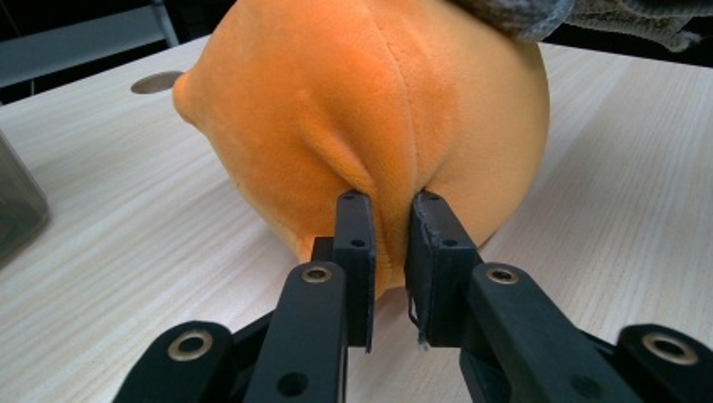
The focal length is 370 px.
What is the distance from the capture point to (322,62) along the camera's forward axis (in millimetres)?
100

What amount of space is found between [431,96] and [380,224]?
0.039 m

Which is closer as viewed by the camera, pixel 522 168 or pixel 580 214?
pixel 522 168

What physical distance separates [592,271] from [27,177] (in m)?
0.268

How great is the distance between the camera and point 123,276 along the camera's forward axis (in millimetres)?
163

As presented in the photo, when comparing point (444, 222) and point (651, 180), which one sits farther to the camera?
point (651, 180)

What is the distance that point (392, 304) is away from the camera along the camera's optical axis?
0.471ft

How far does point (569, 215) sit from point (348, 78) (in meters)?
0.132

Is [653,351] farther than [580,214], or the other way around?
[580,214]

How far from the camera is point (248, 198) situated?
136 mm

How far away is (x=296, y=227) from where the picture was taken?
0.373ft

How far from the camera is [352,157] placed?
0.093 m

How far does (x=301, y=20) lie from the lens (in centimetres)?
10.1

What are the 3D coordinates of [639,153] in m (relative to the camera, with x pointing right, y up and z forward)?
(0.159, 0.027, 0.203)

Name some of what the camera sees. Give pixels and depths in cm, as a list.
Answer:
- orange plush toy (370,101): 9.8 cm

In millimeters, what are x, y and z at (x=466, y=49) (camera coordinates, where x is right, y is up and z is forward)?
(33, 45, 108)

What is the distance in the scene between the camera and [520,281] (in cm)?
6.6
